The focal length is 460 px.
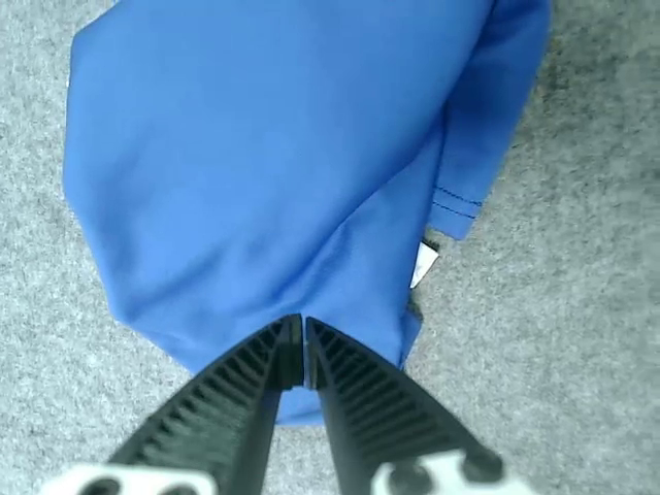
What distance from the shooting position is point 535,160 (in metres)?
0.213

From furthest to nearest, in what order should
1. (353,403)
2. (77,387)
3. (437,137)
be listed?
1. (77,387)
2. (437,137)
3. (353,403)

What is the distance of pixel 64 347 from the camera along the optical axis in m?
0.301

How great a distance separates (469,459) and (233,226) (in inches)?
5.76

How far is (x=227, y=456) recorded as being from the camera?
3.18 inches

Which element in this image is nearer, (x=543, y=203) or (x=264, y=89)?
(x=264, y=89)

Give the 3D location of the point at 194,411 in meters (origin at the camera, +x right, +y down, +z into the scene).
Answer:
(-0.027, 0.033, 0.093)

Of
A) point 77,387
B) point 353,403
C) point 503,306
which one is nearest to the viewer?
point 353,403

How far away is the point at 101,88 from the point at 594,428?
0.894 feet

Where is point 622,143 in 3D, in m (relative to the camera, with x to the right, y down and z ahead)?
(0.128, -0.046, 0.203)

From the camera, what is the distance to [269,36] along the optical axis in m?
0.179

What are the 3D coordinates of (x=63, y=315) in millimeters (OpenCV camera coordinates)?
(-168, 42, 296)

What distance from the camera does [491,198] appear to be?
22.1 cm

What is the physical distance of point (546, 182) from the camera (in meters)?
0.214

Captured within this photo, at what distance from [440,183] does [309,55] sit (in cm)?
8.3

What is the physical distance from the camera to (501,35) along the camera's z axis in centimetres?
18.1

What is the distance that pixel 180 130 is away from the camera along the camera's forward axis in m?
0.188

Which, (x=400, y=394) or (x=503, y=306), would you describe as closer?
(x=400, y=394)

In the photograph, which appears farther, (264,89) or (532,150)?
(532,150)

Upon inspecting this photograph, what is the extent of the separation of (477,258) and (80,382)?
0.259m

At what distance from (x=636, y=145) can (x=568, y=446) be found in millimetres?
149

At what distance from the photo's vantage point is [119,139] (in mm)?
188

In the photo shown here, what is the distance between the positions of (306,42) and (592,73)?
123 millimetres
